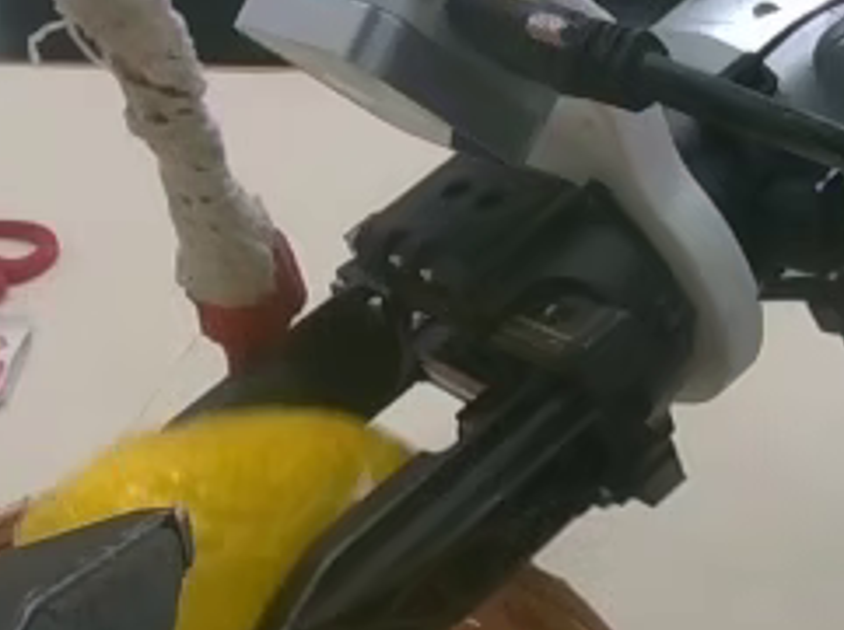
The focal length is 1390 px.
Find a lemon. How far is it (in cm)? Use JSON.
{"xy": [260, 481], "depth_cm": 21.9}
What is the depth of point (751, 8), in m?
0.269
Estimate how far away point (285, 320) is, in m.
0.246
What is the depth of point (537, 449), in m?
0.227
